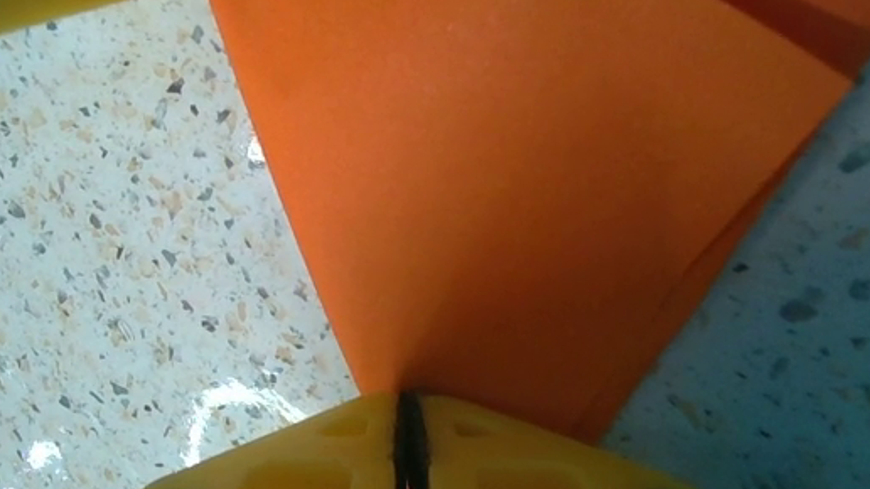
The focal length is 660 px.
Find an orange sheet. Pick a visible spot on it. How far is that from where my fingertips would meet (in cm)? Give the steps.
Where the fingertips would meet: pixel (411, 425), depth ≈ 9.3 cm
Orange sheet: pixel (531, 90), depth ≈ 7.2 cm
Forward = object depth − fingertip depth = 7.2 − 9.3 = -2.1 cm
Right of the fingertips ≈ 1.3 cm
Down from the fingertips ≈ -4.4 cm
Total distance = √(forward² + right² + down²) = √((-2.1)² + 1.3² + (-4.4)²) = 5.0 cm
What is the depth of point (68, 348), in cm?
12.5
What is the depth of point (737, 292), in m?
0.070
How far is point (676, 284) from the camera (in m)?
0.072
